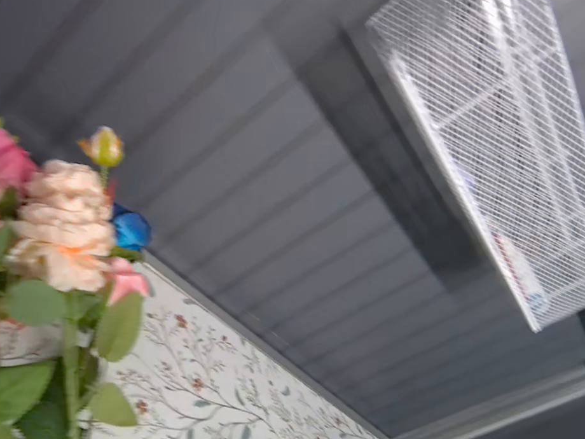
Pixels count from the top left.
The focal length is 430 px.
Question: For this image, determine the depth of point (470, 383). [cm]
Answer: 81.7cm

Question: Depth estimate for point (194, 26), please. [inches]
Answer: 16.5in

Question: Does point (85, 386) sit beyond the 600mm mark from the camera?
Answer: no

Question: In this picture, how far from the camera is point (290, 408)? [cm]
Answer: 62.9cm

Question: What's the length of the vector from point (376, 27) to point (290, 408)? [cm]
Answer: 49.5cm

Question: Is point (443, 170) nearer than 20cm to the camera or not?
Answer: no

